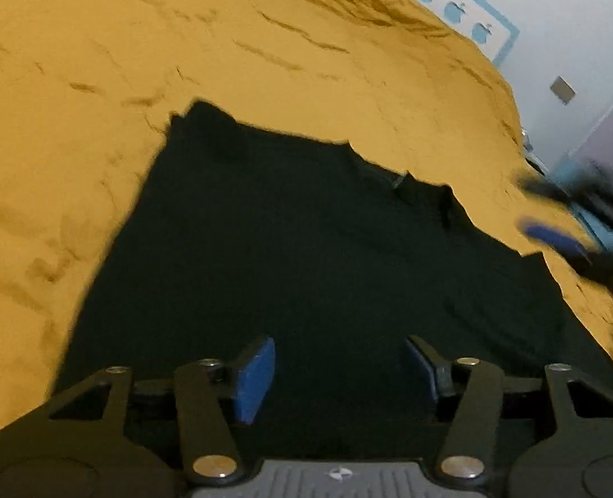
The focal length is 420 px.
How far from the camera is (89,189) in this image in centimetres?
24.0

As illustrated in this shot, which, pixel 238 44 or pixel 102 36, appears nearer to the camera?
pixel 102 36

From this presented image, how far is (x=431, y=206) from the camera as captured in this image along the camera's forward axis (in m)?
0.508

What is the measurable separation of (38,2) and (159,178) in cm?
33.0

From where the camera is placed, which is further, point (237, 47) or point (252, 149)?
point (237, 47)

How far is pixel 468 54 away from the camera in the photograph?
5.092ft

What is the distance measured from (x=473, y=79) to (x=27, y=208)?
1671 millimetres

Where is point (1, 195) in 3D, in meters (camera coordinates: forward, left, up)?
(0.185, 0.167, 0.028)

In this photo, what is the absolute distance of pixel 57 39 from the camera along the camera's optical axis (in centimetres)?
32.8

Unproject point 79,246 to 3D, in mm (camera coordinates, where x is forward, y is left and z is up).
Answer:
(209, 125, 1)

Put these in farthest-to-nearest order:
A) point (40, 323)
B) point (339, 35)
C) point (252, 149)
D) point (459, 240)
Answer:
1. point (339, 35)
2. point (459, 240)
3. point (252, 149)
4. point (40, 323)

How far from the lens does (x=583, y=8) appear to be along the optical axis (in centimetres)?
153.8

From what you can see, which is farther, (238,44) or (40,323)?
(238,44)

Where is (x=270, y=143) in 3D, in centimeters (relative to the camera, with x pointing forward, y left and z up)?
(38.8, 3.5, 9.9)

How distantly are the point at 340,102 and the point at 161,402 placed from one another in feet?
1.980

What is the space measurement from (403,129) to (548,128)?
1796 millimetres

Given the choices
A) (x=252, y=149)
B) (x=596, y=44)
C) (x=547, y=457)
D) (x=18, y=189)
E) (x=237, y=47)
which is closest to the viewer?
(x=547, y=457)

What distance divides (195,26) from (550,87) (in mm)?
2010

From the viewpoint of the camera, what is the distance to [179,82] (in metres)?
0.405

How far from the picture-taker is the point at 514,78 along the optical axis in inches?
72.46

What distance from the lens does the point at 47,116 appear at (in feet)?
0.833

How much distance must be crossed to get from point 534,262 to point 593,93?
201.6cm

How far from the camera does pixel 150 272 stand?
210 millimetres
